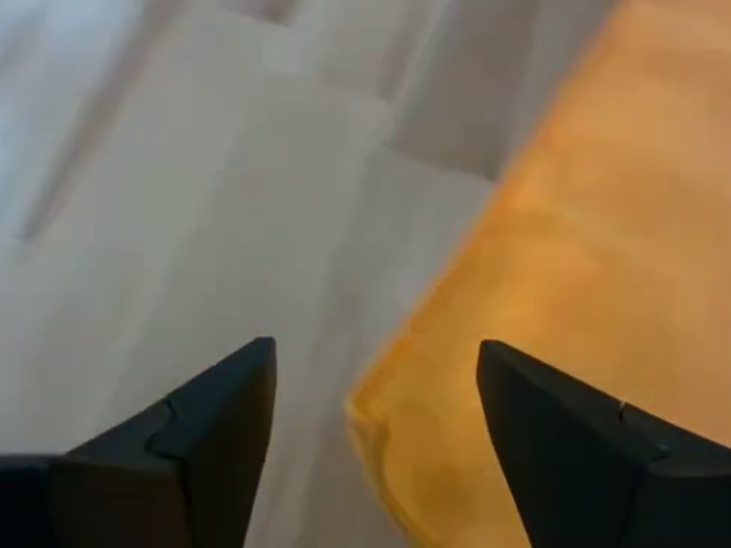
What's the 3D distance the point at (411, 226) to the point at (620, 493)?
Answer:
10.5 centimetres
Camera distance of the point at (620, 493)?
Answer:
6.3 centimetres
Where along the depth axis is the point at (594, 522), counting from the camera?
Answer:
6.8 centimetres
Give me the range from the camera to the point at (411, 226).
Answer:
15.7 centimetres
